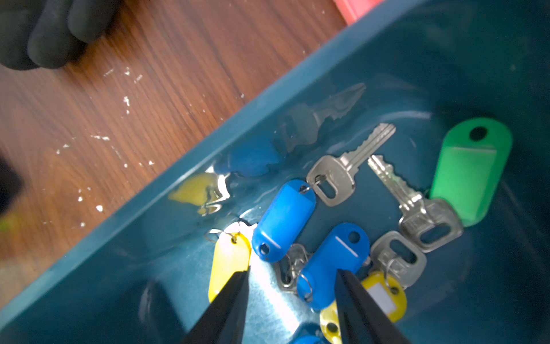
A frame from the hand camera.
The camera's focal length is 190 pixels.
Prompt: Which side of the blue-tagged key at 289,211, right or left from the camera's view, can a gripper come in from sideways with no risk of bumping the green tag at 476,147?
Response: left

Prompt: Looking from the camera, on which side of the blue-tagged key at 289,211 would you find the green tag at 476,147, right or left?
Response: right

